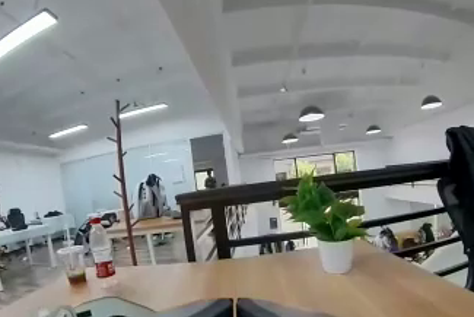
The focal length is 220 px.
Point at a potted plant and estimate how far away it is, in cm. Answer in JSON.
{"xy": [331, 218], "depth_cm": 54.0}
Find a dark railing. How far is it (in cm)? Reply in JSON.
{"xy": [215, 200], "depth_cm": 94.1}
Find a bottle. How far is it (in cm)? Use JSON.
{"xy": [101, 247], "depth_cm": 61.7}
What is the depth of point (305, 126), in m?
6.940
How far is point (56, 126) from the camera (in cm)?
543.3
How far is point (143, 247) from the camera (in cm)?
450.8
